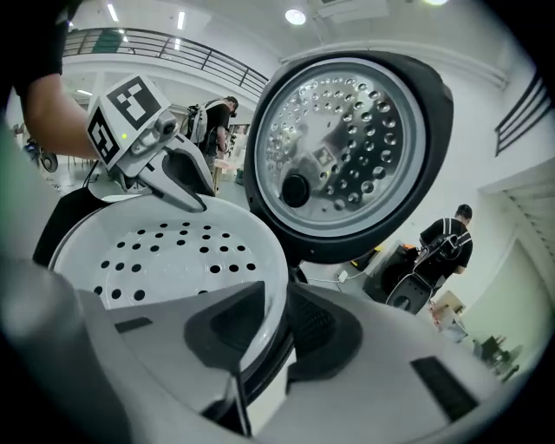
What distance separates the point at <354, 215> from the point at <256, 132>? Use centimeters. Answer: Roughly 20.6 cm.
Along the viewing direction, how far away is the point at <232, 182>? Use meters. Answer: Estimated at 3.874 m.
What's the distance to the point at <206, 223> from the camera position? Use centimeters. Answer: Somewhere near 19.6 cm.
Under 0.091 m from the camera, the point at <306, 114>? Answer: No.
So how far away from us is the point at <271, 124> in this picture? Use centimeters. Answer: Around 19.3 cm.
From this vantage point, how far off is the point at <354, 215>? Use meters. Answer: Depth: 0.124 m.
